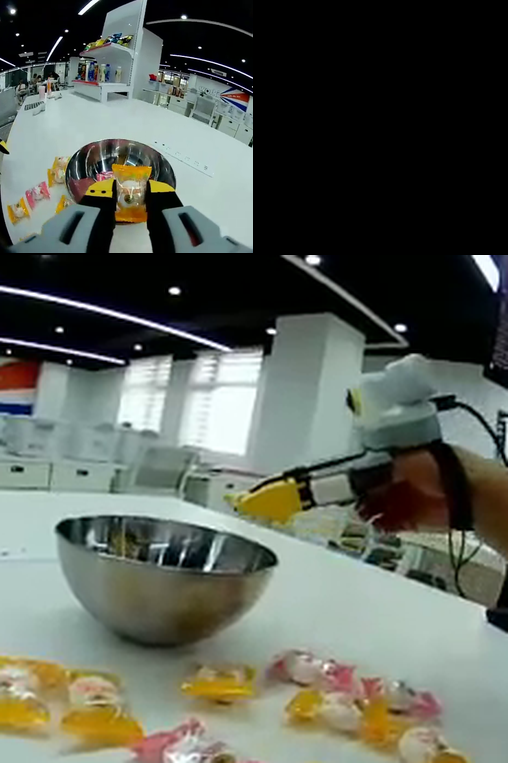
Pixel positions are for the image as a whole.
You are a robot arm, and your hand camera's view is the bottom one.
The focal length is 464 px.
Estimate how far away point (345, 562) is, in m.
0.921
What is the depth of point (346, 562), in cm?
92.8
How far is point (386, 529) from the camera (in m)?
0.390
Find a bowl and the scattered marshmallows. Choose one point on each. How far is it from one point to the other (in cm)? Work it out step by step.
Bowl: pixel (162, 582), depth ≈ 32.3 cm
Scattered marshmallows: pixel (204, 757), depth ≈ 23.3 cm
Offset in the image plane ≈ 9.7 cm
Depth offset = 32.3 - 23.3 = 9.0 cm
Total distance = √(offset in the image plane² + depth offset²) = √(9.7² + 9.0²) = 13.2 cm
